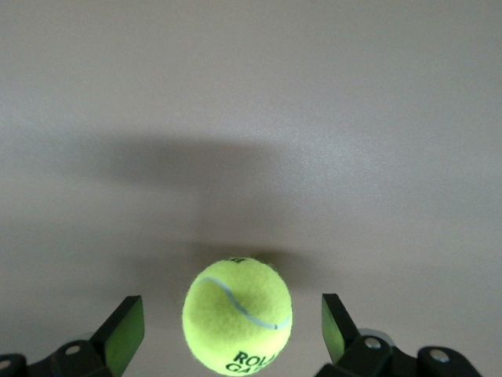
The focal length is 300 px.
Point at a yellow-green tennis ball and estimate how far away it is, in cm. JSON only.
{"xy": [238, 313], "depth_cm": 16.4}
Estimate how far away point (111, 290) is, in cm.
21.9
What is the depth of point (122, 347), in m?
0.12
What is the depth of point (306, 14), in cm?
20.1
